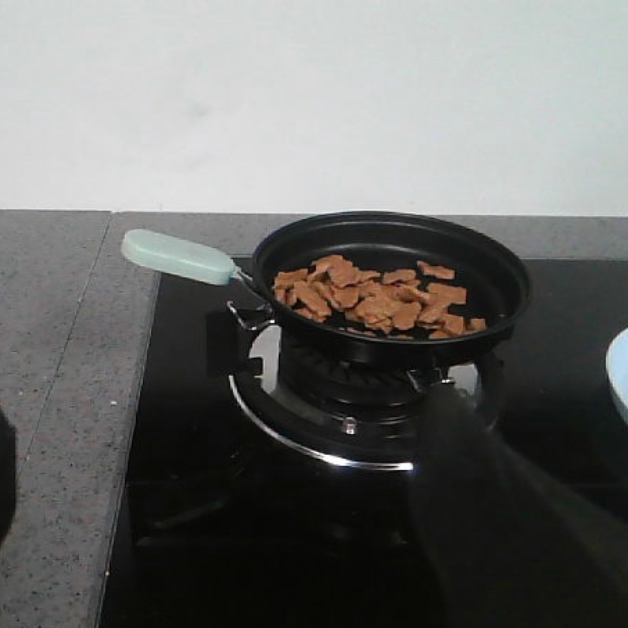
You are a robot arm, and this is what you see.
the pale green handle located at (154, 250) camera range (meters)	0.372
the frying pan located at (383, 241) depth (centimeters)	48.4
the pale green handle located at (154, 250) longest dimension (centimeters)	6.6
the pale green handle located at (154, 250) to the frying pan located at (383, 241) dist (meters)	0.188
